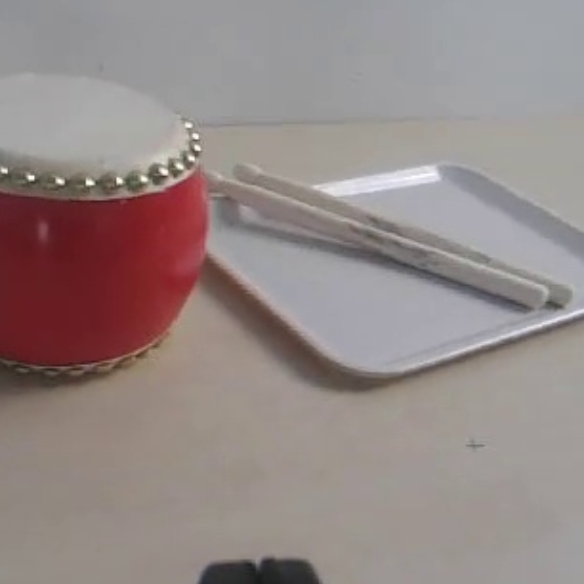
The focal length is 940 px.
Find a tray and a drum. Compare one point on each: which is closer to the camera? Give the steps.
Tray: at (373, 315), depth: about 51.4 cm
Drum: at (50, 241), depth: about 37.8 cm
Comparison: 37.8 < 51.4
Closer: drum
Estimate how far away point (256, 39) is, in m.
0.684
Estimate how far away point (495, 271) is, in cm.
54.9
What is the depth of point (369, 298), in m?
0.529
